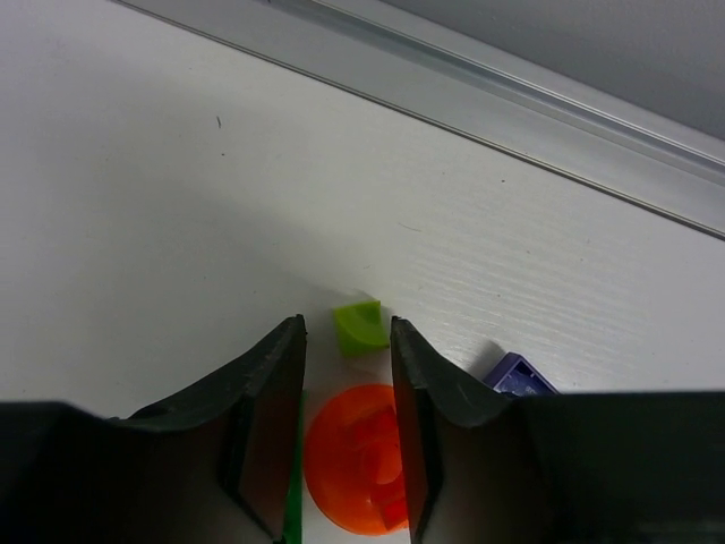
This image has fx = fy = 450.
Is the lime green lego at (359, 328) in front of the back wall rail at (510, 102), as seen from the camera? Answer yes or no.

yes

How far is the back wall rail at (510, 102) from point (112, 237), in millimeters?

157 mm

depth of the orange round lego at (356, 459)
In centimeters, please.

13.8 cm

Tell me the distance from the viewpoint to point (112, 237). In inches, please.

5.8 in

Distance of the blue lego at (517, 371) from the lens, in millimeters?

153 mm

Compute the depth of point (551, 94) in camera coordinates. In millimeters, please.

180 mm

